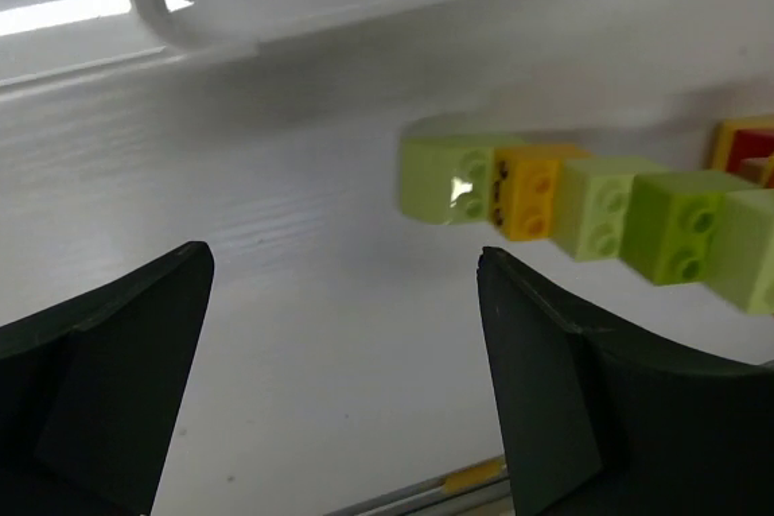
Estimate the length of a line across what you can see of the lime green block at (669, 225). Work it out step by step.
Real span ≈ 3.9 cm
Opposite edges: (643, 274), (700, 171)
Span in the image = √((700 - 643)² + (274 - 171)²) = 118 px
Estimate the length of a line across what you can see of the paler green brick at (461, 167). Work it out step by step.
Real span ≈ 3.5 cm
Opposite edges: (461, 135), (461, 222)
Span in the image = 222 - 135 = 87 px
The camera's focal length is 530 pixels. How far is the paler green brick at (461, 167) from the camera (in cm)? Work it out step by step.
Distance = focal length × real span / span in the image = 530 × 3.5 / 87 = 21.3 cm
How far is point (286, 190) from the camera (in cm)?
21.0
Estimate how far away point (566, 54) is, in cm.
21.6
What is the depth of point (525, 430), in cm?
10.3
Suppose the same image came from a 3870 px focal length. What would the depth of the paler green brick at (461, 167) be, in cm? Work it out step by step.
Distance = focal length × real span / span in the image = 3870 × 3.5 / 87 = 155.7 cm
